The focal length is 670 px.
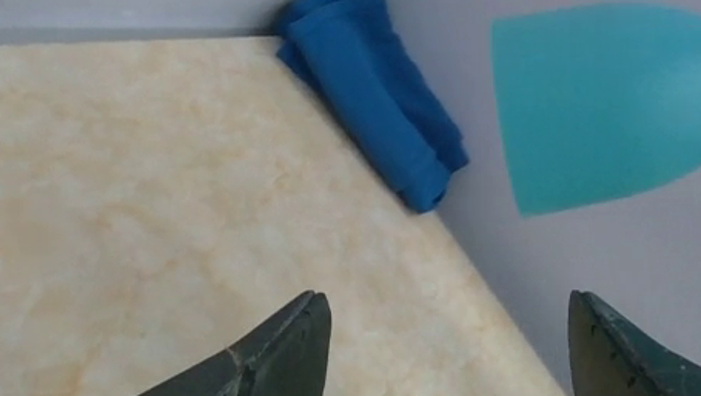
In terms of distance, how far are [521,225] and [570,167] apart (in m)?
0.684

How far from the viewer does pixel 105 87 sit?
591 millimetres

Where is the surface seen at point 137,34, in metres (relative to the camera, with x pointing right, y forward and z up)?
(-0.198, 0.670, 0.154)

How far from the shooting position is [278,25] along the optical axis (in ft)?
2.783

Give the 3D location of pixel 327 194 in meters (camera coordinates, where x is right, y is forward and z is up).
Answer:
(-0.022, 0.722, 0.003)

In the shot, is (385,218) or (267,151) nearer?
(267,151)

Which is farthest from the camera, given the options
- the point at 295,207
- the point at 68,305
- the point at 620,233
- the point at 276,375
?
the point at 620,233

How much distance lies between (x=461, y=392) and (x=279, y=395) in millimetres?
618

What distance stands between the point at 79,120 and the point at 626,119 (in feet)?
1.460

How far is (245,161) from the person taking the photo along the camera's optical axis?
2.169 feet

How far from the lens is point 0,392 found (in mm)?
397

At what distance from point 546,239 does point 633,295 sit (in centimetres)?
13.9

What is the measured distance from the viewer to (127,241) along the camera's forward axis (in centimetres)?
51.4

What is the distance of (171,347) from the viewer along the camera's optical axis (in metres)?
0.487

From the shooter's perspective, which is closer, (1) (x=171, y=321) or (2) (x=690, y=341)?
(1) (x=171, y=321)

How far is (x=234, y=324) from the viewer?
536 mm

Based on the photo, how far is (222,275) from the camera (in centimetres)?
55.6

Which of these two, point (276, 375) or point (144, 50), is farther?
point (144, 50)

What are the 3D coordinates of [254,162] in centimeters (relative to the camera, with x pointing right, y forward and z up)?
(-9.0, 66.9, 3.4)

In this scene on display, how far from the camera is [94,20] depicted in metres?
0.627

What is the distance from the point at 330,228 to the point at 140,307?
24.5 centimetres

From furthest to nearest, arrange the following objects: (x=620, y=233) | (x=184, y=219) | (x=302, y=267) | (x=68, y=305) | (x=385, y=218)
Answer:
(x=620, y=233), (x=385, y=218), (x=302, y=267), (x=184, y=219), (x=68, y=305)

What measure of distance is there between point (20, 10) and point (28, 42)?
1.00 inches
